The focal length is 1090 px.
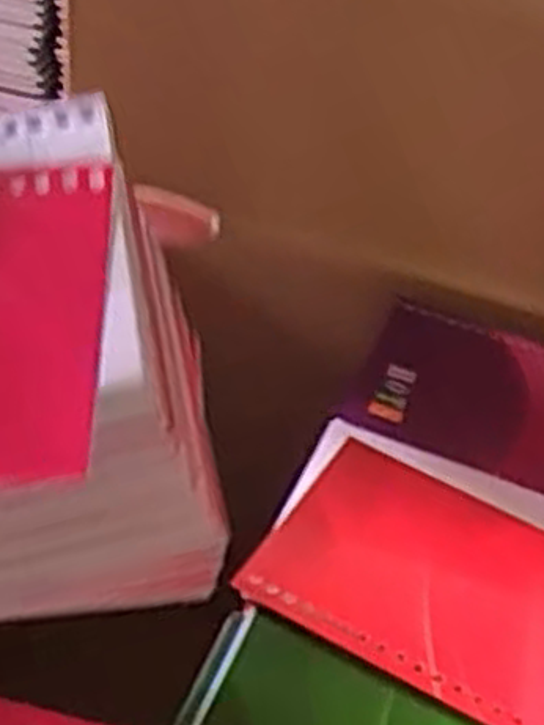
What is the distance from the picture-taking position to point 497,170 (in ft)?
1.47

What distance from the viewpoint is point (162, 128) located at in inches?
18.80

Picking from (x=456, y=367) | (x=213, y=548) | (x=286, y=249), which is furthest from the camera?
(x=286, y=249)

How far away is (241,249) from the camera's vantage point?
507mm

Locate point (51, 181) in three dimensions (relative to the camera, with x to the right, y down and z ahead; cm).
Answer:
(-5.3, -4.4, 26.5)

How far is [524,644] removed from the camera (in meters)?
0.34

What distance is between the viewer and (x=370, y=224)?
0.48 metres

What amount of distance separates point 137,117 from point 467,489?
21.6 centimetres

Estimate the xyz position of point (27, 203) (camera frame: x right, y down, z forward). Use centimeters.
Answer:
(-5.8, -3.8, 26.4)

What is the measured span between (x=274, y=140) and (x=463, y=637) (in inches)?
8.97

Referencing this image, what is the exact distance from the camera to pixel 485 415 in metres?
0.42

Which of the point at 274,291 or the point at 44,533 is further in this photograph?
the point at 274,291

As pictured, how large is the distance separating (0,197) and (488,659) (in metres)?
0.20

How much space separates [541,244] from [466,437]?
0.10 metres

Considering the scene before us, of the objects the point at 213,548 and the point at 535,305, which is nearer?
the point at 213,548

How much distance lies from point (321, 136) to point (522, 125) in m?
0.09

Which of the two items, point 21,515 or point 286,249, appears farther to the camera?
point 286,249

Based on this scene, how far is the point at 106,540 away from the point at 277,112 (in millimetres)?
226

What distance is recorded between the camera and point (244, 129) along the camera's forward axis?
46.9cm

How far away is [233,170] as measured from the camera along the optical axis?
485 mm

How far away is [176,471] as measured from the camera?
279 millimetres

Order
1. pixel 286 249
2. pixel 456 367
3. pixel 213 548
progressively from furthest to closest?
pixel 286 249 → pixel 456 367 → pixel 213 548

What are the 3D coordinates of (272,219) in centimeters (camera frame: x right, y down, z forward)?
(0.0, -6.5, 49.6)
